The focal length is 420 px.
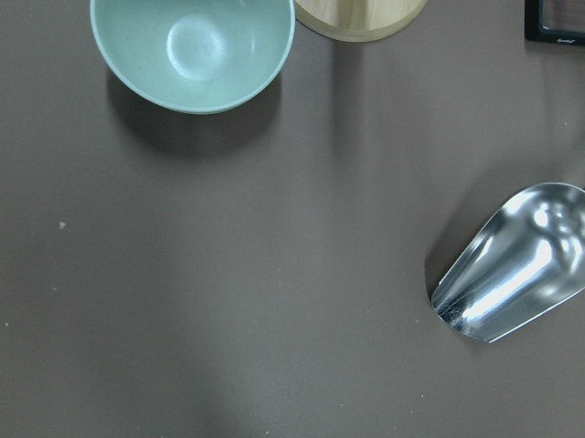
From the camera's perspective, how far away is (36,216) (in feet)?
1.049

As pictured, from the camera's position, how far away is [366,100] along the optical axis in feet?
1.170

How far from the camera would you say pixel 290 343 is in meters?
0.344

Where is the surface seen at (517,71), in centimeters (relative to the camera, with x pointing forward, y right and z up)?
(37.6, 20.0, 13.1)

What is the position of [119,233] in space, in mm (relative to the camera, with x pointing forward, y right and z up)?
(328, -135, -12)

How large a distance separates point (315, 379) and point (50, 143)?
0.279m

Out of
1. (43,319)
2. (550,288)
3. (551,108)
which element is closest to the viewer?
(43,319)

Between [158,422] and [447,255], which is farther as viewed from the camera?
[447,255]

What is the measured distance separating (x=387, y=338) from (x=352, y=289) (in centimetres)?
5.1

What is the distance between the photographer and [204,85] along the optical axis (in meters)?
0.327

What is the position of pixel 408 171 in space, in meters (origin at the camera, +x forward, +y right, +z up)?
(0.361, 0.098, 0.040)

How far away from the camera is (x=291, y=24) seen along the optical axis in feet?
0.959

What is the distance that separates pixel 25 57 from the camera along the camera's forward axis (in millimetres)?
320

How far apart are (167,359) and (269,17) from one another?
272 mm

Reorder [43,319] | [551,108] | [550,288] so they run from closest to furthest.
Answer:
[43,319], [550,288], [551,108]

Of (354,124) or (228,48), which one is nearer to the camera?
(228,48)

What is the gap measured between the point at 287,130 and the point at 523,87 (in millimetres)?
217

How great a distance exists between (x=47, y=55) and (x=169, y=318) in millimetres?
224

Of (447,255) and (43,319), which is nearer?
(43,319)

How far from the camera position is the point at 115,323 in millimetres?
326

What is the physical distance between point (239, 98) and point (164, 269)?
0.474 feet

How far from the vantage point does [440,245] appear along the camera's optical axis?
364mm

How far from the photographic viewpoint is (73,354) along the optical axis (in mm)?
322
